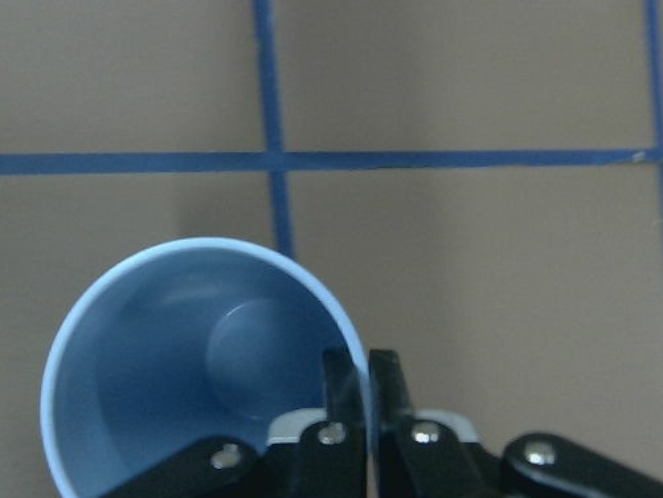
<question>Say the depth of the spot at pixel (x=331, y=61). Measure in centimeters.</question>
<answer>About 29.4 cm</answer>
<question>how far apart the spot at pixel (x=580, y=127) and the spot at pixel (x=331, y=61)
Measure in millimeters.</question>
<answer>About 124 mm</answer>
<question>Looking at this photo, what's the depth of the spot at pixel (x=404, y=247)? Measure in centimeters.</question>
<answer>About 29.9 cm</answer>
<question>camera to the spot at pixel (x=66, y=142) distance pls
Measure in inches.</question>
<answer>About 11.6 in</answer>
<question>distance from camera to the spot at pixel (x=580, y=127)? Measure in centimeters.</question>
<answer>About 30.1 cm</answer>
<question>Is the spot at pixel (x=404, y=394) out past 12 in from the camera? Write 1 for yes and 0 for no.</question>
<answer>0</answer>
